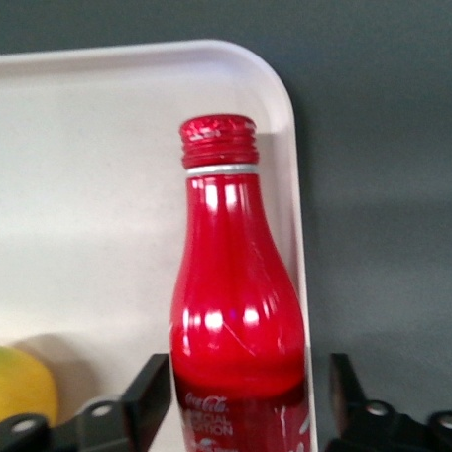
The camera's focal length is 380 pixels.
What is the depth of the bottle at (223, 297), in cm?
13.7
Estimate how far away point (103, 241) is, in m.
0.172
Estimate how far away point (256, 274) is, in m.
0.130
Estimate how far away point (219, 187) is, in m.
0.130
